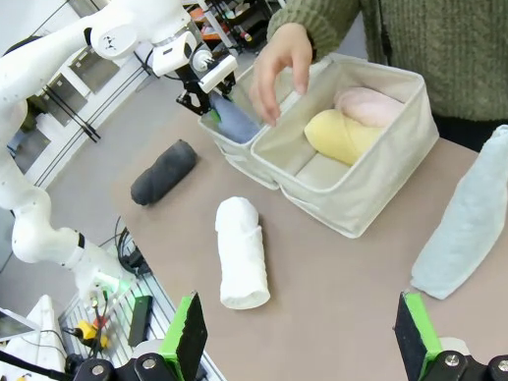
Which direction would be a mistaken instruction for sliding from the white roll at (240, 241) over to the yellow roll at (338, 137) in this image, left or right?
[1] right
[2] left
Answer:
2
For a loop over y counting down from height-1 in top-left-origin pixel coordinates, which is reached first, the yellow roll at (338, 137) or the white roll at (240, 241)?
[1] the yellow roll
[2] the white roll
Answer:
2
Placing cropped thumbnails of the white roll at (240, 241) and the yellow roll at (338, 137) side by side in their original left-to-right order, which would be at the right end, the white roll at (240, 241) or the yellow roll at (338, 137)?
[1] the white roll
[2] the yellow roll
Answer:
2
